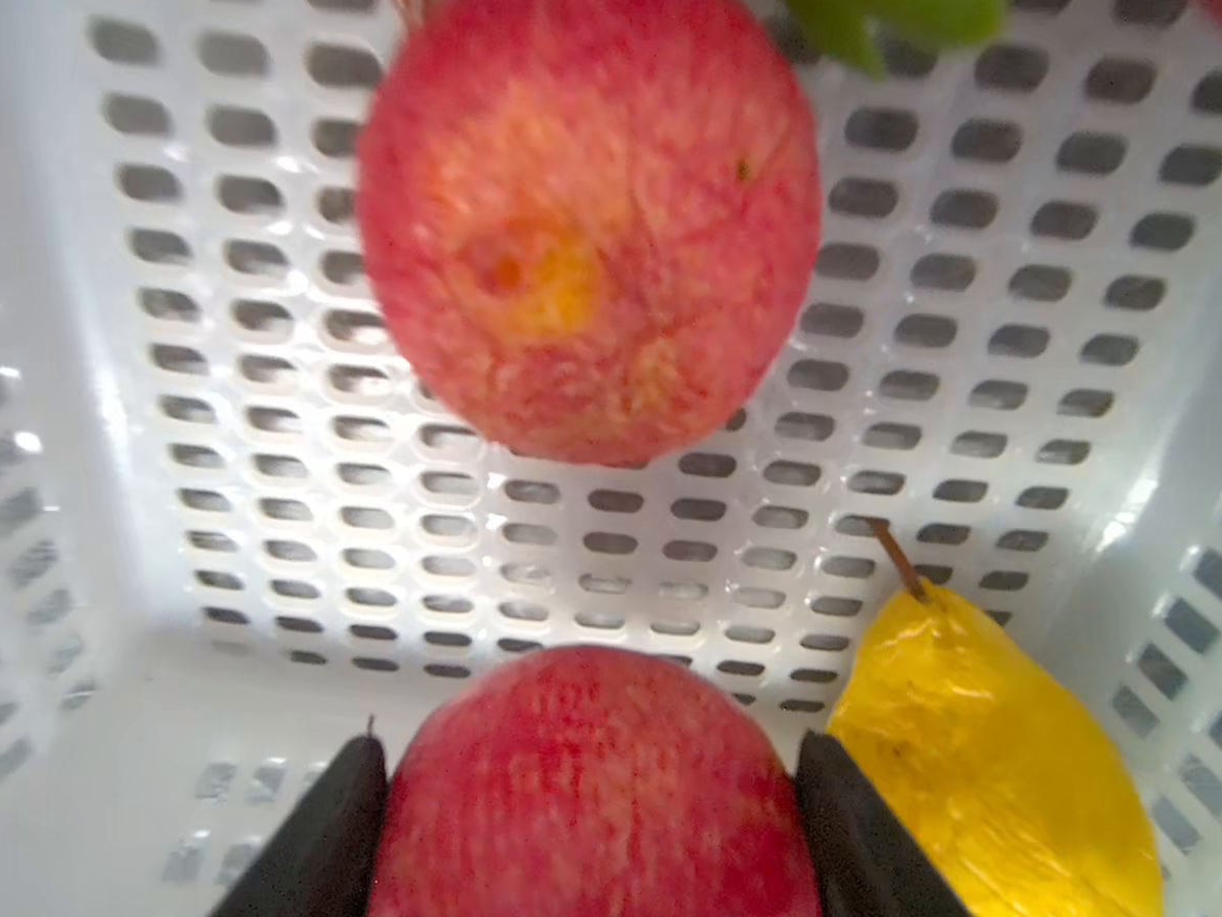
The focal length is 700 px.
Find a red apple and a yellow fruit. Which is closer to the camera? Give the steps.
Red apple: pixel (592, 858), depth ≈ 7.5 cm
Yellow fruit: pixel (992, 763), depth ≈ 10.9 cm
Comparison: 7.5 < 10.9
Closer: red apple
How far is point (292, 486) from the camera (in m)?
0.13
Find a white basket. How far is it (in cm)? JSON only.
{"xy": [20, 440], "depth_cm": 11.5}
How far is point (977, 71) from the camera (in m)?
0.10
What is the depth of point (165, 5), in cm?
9.7
